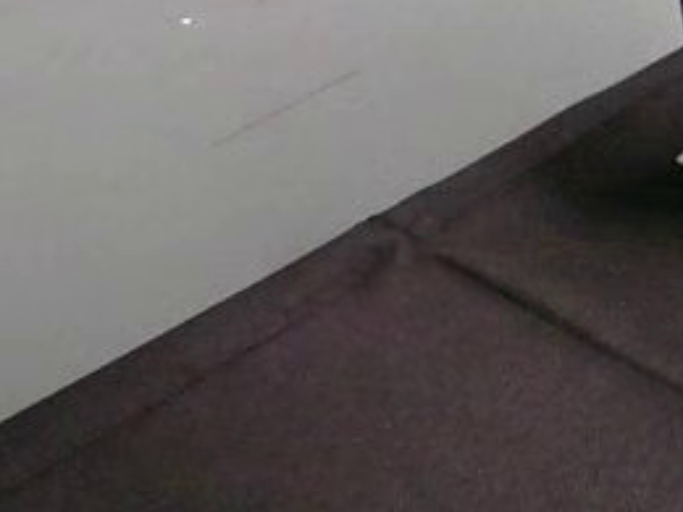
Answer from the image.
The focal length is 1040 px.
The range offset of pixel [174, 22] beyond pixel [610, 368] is 33 cm.
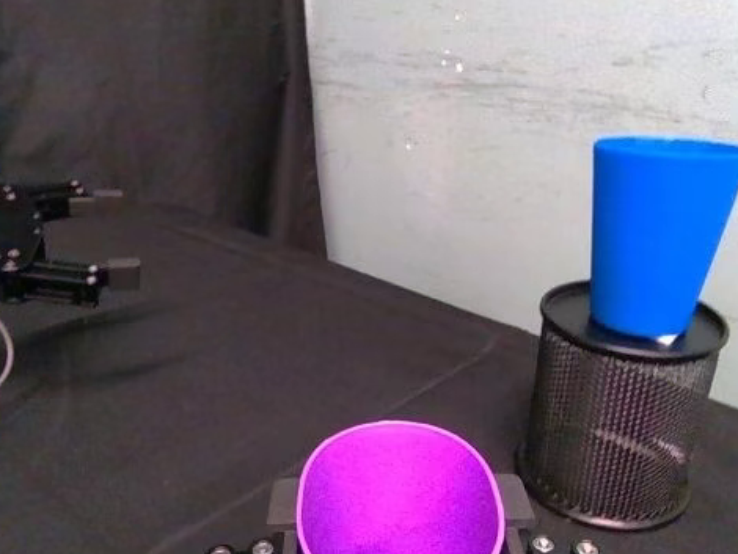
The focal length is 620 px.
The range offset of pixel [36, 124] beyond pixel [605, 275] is 47 cm.
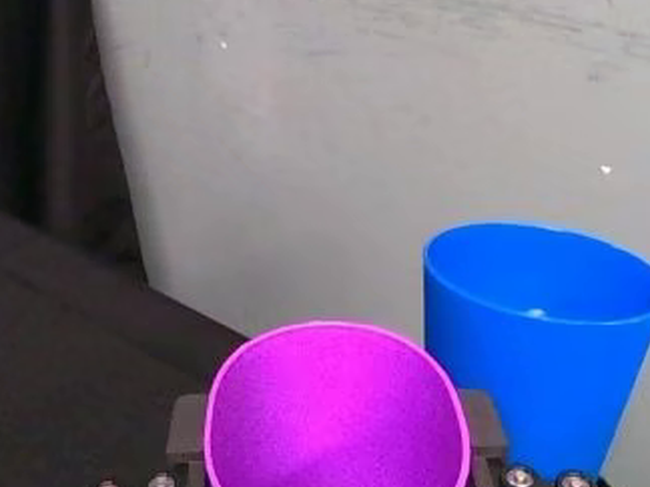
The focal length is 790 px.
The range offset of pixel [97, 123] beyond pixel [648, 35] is 39 cm.
